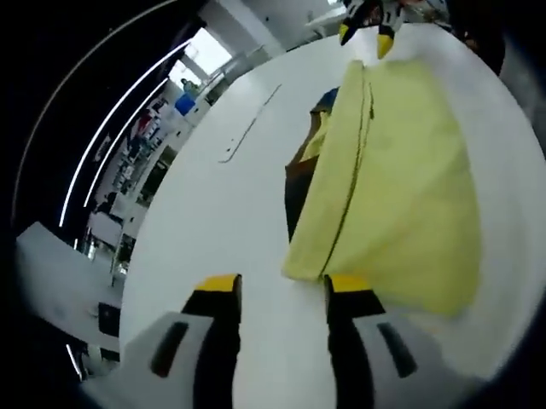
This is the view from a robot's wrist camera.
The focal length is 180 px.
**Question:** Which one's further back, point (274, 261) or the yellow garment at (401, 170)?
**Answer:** Point (274, 261) is the farther one.

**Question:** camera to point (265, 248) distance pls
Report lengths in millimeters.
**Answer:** 202mm or so.

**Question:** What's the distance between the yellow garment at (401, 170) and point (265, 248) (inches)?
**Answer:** The distance is about 6.6in.

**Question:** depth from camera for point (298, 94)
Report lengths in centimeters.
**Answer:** It's 34.9cm away.

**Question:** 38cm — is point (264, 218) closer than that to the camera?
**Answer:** yes

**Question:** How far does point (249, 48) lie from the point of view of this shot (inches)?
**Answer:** 120.6in.

